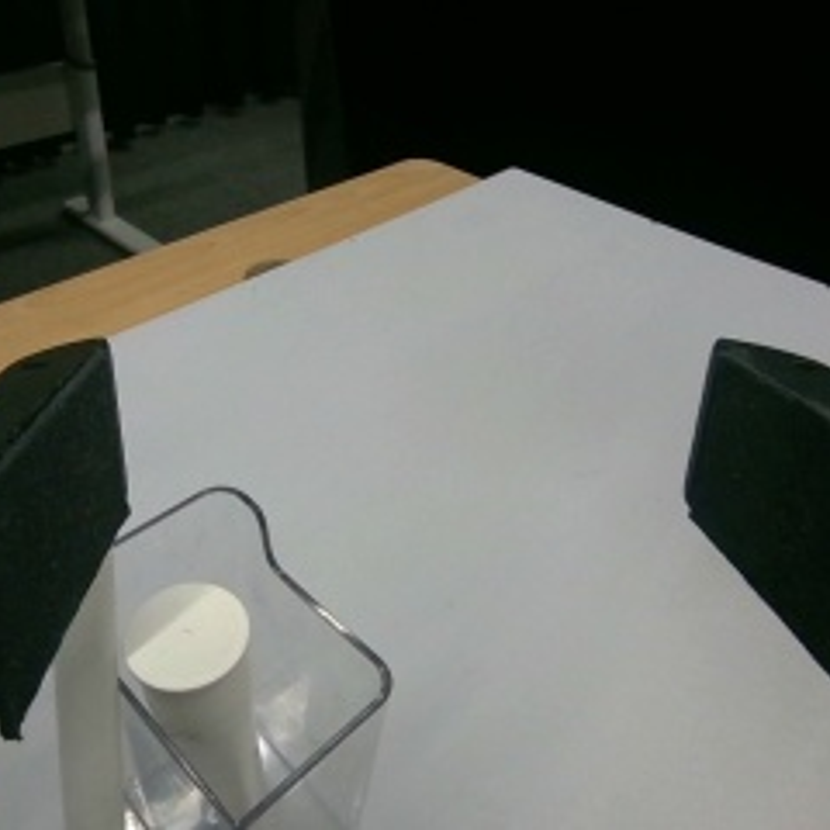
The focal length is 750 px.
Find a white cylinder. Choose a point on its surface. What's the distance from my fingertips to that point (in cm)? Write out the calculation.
Where the fingertips would meet: at (385, 382), depth: about 10.8 cm
White cylinder: at (188, 638), depth: about 17.2 cm
Ahead = object depth - fingertip depth = 17.2 - 10.8 = 6.4 cm
Right of the fingertips: about -4.2 cm
Down from the fingertips: about 5.6 cm
Total distance = sqrt(ahead^2 + right^2 + down^2) = sqrt(6.4^2 + (-4.2)^2 + 5.6^2) = 9.5 cm
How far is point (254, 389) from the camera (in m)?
0.378
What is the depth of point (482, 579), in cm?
29.3
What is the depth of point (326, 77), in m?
1.464
